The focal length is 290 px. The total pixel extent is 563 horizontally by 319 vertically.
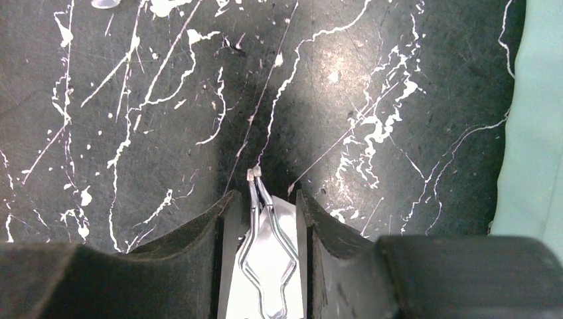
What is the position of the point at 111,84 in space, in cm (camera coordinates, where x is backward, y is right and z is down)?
(-13.6, -8.1, -3.7)

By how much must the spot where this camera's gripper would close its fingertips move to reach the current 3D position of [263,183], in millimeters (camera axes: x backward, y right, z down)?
(-4, -2, -6)

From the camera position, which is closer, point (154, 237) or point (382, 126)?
point (382, 126)

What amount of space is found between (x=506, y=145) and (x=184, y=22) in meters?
0.16

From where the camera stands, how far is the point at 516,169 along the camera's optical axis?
13.1 centimetres

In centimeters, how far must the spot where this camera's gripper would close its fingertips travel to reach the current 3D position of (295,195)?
1.6

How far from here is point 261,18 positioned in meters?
0.13

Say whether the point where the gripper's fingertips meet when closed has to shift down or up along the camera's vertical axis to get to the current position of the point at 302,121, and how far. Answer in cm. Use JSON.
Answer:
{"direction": "up", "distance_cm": 3.8}

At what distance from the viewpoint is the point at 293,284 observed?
176mm

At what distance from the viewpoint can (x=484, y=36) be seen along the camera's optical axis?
12.9 cm

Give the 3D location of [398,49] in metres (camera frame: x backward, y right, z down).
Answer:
(-0.131, 0.053, -0.052)

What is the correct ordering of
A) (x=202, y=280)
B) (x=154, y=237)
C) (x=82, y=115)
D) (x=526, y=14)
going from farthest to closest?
(x=154, y=237)
(x=82, y=115)
(x=526, y=14)
(x=202, y=280)

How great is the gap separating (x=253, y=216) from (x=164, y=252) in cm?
8.9

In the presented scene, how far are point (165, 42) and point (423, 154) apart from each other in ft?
0.45

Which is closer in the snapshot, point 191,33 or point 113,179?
point 191,33

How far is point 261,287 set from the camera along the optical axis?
0.581 feet

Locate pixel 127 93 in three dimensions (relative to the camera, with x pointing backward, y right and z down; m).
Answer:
(-0.137, -0.074, -0.033)

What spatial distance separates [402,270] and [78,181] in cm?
17.3

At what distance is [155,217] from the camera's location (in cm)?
16.1

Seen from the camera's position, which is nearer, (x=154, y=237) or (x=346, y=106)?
(x=346, y=106)

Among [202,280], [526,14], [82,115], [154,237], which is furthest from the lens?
[154,237]

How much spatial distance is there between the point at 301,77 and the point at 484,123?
95 millimetres

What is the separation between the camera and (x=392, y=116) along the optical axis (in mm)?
141

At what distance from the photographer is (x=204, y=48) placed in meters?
0.13

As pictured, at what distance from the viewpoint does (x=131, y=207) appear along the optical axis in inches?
6.25

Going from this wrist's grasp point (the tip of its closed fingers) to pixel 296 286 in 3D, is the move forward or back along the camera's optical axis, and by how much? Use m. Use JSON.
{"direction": "forward", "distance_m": 0.028}

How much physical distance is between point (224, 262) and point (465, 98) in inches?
5.23
